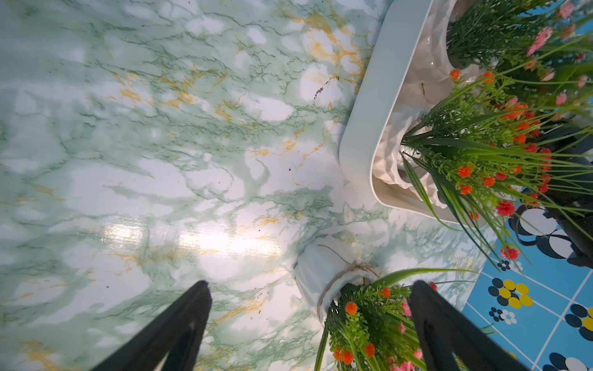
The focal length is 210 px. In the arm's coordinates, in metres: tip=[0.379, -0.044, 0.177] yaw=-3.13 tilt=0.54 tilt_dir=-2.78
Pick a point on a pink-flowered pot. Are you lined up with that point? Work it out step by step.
Pink-flowered pot: pixel (324, 272)
Going straight down, the gripper lands at: (234, 184)
Gap right in the picture ≈ 0.087 m
Gap up in the picture ≈ -0.107 m
Picture right, in the arm's axes = (cos(yaw), sin(yaw)) = (cos(-3.13), sin(-3.13)) = (-1.000, -0.012)
Picture up, in the arm's axes = (-sin(yaw), cos(yaw)) = (0.012, -1.000)
Move = gap right * picture right + gap up * picture up = 0.087 * (-1.000, -0.012) + (-0.107) * (0.012, -1.000) = (-0.088, 0.106) m
Target = tip + move = (0.379, -0.044) + (-0.088, 0.106) = (0.291, 0.062) m
Distance to move = sqrt((-0.088)^2 + 0.106^2) = 0.138 m
Lined up (within 0.02 m)? 0.138 >= 0.02, so no
